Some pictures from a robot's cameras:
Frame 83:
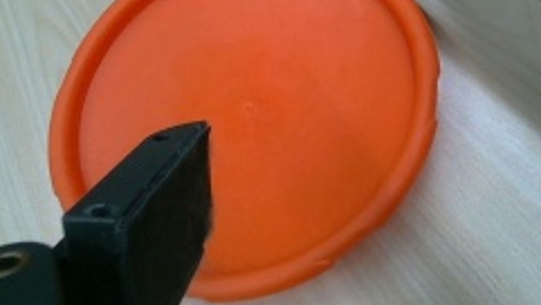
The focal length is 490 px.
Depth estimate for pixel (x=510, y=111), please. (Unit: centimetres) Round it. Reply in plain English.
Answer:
Its depth is about 17 cm.
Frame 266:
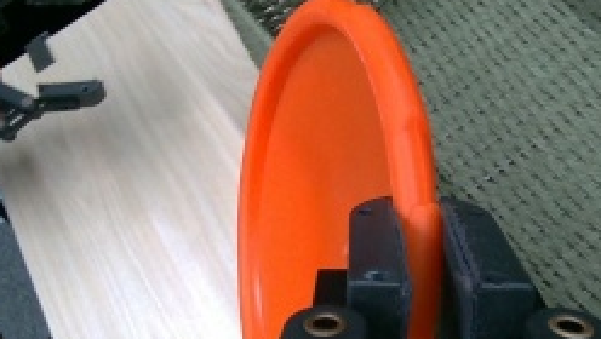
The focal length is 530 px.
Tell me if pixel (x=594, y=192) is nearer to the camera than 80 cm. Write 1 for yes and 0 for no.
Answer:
1
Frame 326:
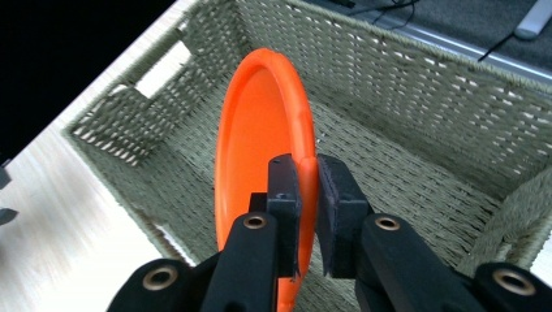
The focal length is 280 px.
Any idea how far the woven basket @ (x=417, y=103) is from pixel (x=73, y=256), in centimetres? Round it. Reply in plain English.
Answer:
roughly 46 cm
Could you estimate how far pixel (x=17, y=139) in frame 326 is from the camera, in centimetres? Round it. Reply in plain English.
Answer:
Close to 63 cm.
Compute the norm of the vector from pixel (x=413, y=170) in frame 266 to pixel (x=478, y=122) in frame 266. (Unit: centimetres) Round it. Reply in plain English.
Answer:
Approximately 32 cm.
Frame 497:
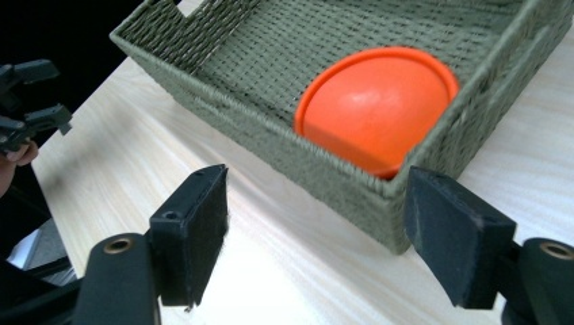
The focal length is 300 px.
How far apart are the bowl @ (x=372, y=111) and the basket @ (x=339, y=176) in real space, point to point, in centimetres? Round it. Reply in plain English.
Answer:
Roughly 14 cm.
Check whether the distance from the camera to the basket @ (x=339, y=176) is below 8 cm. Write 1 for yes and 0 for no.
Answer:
0
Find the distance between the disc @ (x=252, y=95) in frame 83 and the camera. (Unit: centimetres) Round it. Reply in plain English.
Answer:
Estimated at 20 cm.
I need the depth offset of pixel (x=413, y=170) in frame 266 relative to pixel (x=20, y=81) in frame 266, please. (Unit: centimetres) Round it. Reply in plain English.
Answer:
Just about -49 cm.
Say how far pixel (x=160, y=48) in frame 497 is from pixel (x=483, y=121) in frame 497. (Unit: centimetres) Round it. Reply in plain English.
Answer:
Roughly 38 cm.
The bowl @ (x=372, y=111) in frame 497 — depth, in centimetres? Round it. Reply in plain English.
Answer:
Its depth is about 27 cm.
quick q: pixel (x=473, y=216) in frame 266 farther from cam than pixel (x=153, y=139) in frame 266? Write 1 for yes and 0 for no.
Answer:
0
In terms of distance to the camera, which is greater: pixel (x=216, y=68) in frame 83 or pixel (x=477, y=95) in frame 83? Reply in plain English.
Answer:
Pixel (x=216, y=68) in frame 83 is the farther one.
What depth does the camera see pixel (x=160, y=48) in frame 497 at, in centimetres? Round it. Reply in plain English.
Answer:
I'd say 39 cm.
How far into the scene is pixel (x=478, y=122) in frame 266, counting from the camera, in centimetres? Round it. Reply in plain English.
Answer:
38 cm, roughly.
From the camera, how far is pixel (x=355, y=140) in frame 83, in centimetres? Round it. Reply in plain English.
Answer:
I'd say 18 cm.
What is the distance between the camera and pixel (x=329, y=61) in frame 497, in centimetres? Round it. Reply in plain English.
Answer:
35 cm or so.
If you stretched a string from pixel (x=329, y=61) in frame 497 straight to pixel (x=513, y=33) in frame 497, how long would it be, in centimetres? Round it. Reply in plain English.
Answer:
Approximately 21 cm.
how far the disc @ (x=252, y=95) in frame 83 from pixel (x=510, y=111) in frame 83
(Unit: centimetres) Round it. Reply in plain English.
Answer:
I'd say 10 cm.
